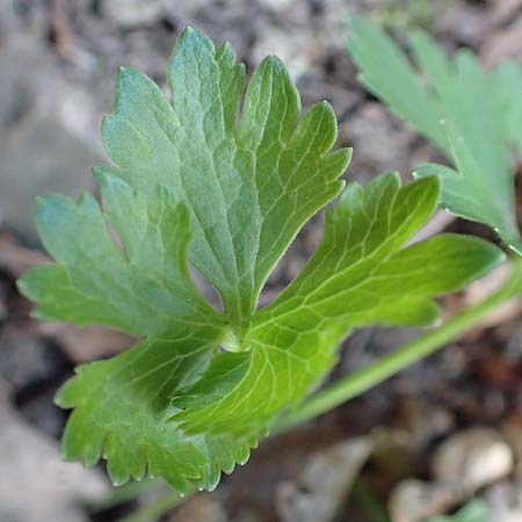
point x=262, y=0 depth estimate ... 22.4cm
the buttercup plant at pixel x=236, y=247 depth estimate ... 14.3cm
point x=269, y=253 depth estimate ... 14.3cm
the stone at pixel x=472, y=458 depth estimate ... 19.7cm
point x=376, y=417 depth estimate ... 20.5cm
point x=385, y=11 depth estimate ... 22.8cm
